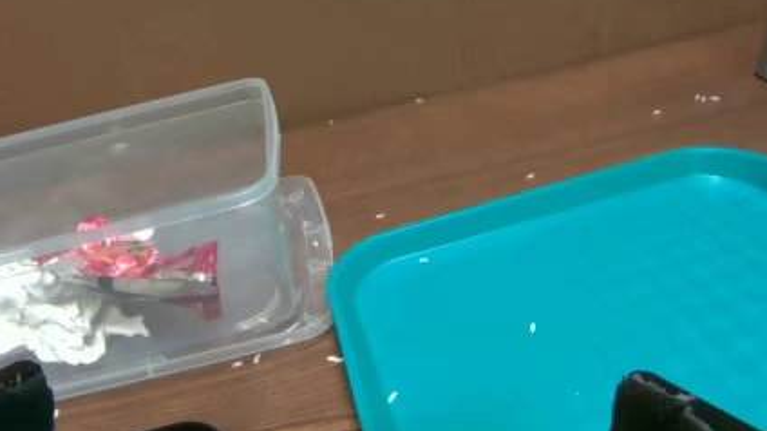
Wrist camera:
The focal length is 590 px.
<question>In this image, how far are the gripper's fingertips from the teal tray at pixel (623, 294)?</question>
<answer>About 27.9 cm.</answer>
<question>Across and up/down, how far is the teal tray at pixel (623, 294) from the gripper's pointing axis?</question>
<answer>15.9 cm to the right / 12.3 cm down.</answer>
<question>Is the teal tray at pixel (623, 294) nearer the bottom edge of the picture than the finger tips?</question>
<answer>No.</answer>
